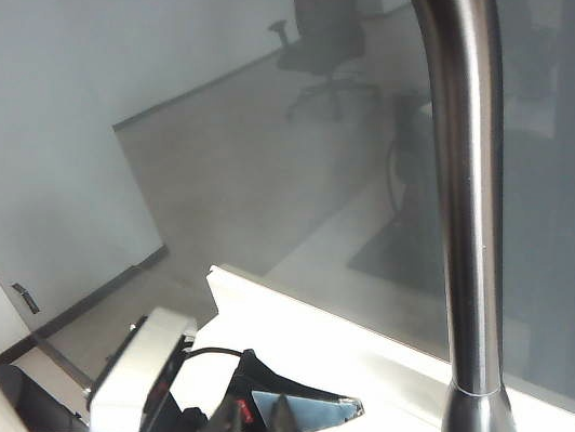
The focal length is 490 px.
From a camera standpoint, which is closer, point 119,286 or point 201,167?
point 201,167

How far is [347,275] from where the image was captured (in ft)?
1.287

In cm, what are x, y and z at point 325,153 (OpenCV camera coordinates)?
(2.6, -4.3, 33.7)

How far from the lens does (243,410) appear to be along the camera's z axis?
30.8 cm

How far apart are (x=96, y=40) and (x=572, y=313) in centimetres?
44.4

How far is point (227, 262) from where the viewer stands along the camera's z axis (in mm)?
525

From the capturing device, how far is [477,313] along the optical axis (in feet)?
0.688

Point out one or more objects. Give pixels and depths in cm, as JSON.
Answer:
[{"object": "faucet stem", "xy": [465, 184], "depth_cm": 18.1}]

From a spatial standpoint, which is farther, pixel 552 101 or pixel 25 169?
pixel 25 169

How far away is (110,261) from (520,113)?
2.190 ft

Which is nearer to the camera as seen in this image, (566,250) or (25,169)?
(566,250)

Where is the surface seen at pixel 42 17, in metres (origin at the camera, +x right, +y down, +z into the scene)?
(-0.247, -0.199, 0.510)

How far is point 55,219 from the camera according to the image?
0.850m

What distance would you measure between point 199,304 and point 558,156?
0.489m

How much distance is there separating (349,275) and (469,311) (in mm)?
183

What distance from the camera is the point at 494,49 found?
151 mm

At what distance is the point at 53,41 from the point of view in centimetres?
52.1

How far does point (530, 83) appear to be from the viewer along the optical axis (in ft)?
0.729
